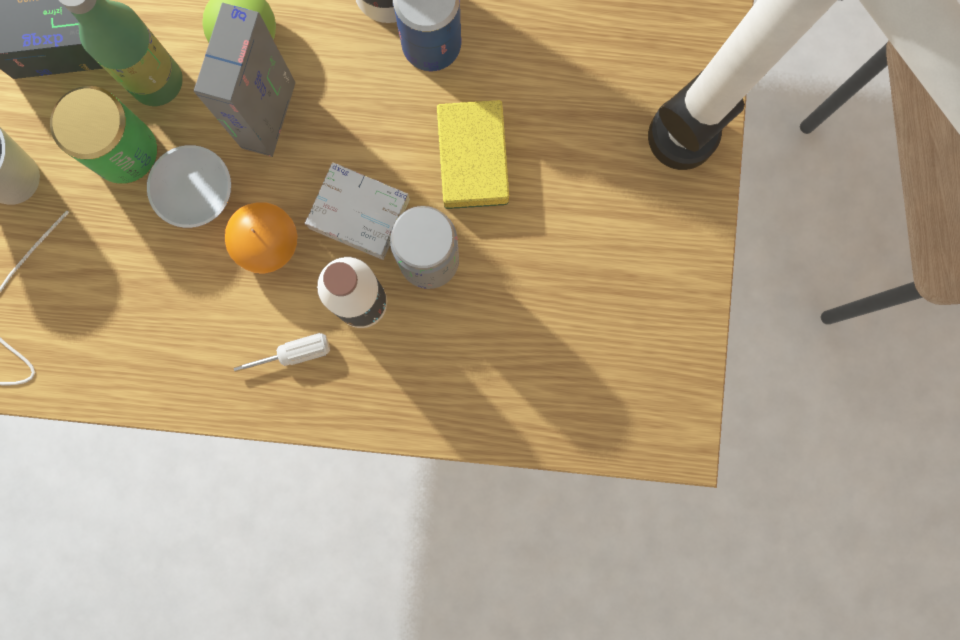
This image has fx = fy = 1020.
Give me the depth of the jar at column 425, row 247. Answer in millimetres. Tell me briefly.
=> Maybe 960 mm.
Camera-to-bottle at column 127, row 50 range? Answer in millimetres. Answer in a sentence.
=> It's 970 mm away.
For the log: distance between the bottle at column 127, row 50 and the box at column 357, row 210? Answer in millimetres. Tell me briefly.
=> ~271 mm
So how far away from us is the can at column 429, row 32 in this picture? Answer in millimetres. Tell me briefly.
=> Roughly 1002 mm.
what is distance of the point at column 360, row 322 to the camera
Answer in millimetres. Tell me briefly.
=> 1033 mm, roughly.
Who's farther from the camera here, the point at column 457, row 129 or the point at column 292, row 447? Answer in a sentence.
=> The point at column 292, row 447 is further away.
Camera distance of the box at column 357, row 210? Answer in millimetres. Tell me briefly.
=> Roughly 1069 mm from the viewpoint.
